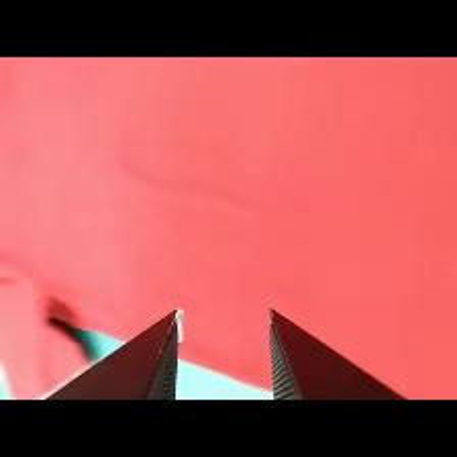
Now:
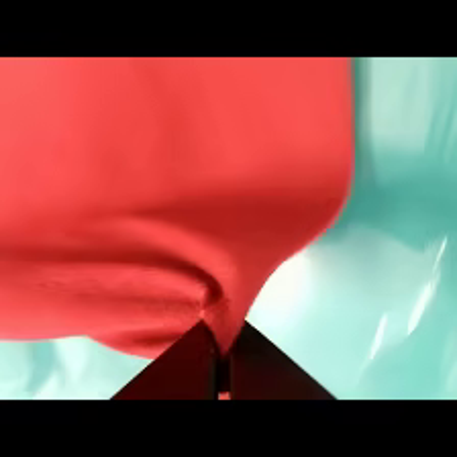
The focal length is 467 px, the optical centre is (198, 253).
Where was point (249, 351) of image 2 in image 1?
on the gripper
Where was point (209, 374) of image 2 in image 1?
on the gripper
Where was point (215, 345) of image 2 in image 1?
on the gripper
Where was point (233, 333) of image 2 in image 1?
on the gripper
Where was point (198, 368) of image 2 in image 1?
on the gripper
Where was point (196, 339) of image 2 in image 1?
on the gripper
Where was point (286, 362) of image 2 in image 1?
on the gripper
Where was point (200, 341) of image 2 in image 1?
on the gripper
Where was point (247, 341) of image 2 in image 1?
on the gripper
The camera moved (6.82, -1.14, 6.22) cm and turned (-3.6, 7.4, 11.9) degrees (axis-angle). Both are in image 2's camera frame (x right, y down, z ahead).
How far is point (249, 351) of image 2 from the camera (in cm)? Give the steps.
In image 1: it moves with the camera, so can't triangulate
Estimated depth ≈ 12.9 cm
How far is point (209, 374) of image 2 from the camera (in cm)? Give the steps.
In image 1: it moves with the camera, so can't triangulate
Estimated depth ≈ 11.7 cm
